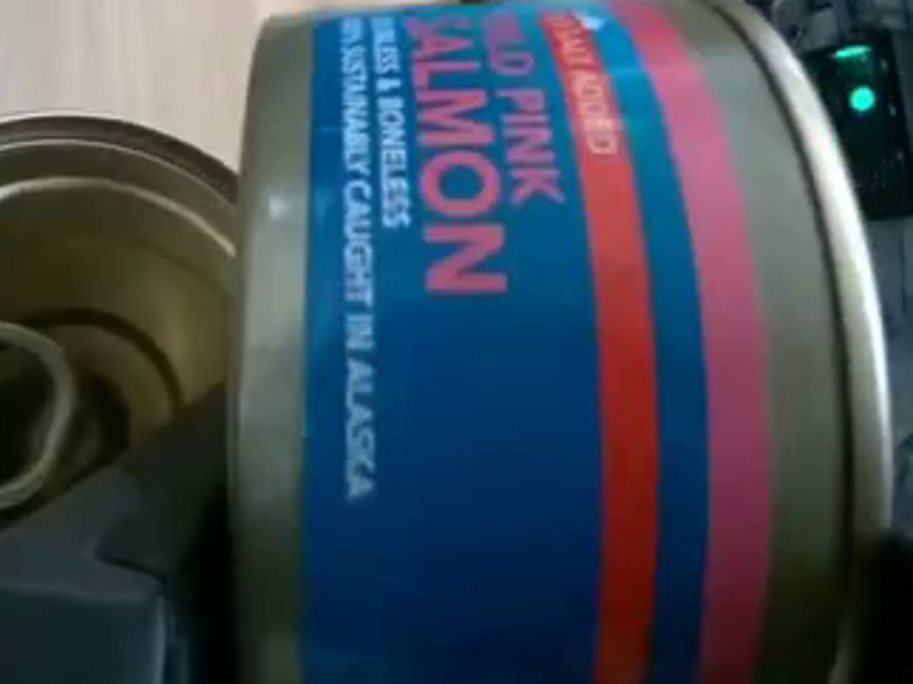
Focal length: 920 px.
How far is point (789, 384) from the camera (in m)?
0.068
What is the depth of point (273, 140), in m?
0.077
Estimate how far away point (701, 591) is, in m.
0.066
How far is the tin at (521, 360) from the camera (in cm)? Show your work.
True size ≈ 4.8 cm
Edges: (235, 363), (881, 357)
Apparent size = sqrt((881 - 235)^2 + (363 - 357)^2) = 646 px
Depth = focal length * true size / apparent size = 920 * 4.8 / 646 = 6.8 cm
